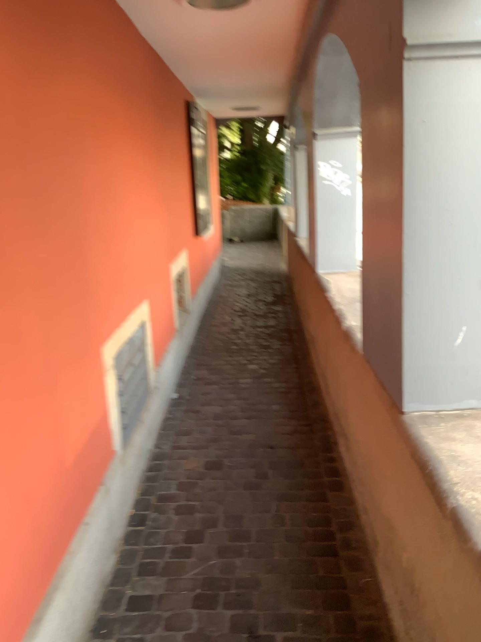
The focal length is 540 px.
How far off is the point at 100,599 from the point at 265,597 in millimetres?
574

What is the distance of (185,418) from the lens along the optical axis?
320 centimetres

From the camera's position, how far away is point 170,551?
6.83 feet

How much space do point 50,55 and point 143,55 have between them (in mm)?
1709

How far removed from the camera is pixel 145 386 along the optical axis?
3057 millimetres

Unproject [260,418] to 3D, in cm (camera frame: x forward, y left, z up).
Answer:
(317, -11, -59)

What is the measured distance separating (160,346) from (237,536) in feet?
5.27

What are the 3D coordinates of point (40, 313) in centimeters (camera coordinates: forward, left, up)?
(153, 57, 2)

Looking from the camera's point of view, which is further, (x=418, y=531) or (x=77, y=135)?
(x=77, y=135)

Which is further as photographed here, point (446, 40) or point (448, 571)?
point (446, 40)

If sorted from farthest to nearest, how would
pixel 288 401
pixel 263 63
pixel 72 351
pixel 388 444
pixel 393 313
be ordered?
pixel 263 63
pixel 288 401
pixel 72 351
pixel 388 444
pixel 393 313

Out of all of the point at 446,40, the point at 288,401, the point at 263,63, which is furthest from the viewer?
the point at 263,63

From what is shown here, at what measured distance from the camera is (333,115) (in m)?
3.32

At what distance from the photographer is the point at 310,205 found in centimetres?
379

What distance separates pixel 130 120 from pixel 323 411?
192 centimetres

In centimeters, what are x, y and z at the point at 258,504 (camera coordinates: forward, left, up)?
(236, -7, -81)

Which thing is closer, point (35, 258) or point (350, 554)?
point (35, 258)

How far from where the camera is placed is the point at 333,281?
298cm

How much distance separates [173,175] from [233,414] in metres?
2.01

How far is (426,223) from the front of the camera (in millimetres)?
1381

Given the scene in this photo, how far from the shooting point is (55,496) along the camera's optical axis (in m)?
1.58

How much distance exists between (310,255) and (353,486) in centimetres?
197

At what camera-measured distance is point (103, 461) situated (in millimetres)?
2064
